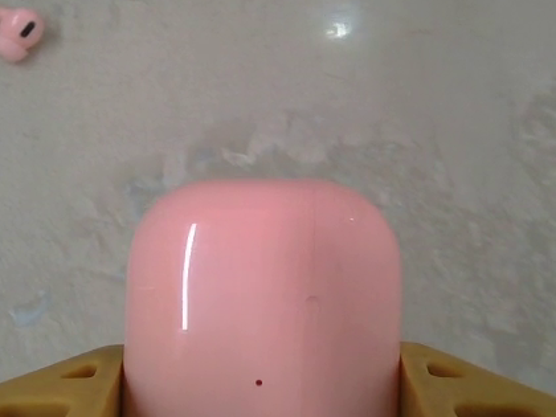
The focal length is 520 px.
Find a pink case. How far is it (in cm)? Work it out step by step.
Pixel: (264, 346)
Opposite edges: (126, 342), (399, 342)
Apparent size = 399 - 126 = 273 px
Actual size ≈ 4.3 cm
Distance = focal length × actual size / apparent size = 520 × 4.3 / 273 = 8.2 cm
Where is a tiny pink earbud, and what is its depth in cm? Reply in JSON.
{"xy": [19, 33], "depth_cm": 20.7}
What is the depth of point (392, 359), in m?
0.083
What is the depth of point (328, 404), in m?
0.077
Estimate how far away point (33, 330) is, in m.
0.190
